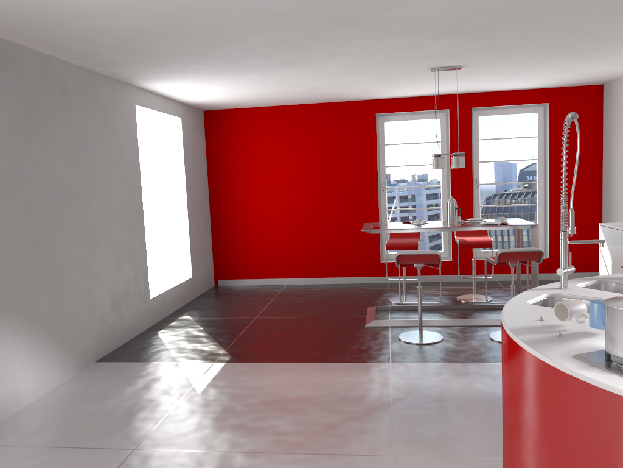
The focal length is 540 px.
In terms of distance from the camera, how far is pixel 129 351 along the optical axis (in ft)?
16.6

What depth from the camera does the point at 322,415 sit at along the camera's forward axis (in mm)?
3510

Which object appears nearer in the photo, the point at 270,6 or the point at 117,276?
the point at 270,6

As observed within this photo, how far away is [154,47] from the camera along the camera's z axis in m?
4.21

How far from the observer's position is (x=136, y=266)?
18.5ft

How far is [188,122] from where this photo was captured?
23.9 ft

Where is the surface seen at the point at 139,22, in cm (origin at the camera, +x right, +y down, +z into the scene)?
(-113, -139, 354)

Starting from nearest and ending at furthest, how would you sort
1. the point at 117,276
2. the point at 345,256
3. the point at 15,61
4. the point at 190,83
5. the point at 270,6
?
1. the point at 270,6
2. the point at 15,61
3. the point at 117,276
4. the point at 190,83
5. the point at 345,256

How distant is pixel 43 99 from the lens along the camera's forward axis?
4.19m

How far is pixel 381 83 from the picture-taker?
20.5ft

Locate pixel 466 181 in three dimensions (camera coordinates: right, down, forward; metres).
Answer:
(2.15, -0.72, 7.48)

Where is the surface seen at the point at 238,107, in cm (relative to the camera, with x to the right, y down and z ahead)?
(-104, -181, 774)

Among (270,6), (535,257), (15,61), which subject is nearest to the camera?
(270,6)

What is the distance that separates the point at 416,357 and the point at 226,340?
1870mm

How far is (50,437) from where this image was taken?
11.0 feet

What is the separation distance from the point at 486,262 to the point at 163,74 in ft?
11.7

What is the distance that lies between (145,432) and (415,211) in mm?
5282

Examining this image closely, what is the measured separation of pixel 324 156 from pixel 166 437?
512 cm

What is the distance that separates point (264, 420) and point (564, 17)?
3503 mm

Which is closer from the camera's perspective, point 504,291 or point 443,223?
point 443,223

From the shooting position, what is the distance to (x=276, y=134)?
777 centimetres

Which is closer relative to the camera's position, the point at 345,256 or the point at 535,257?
the point at 535,257

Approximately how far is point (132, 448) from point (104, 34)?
2752 mm
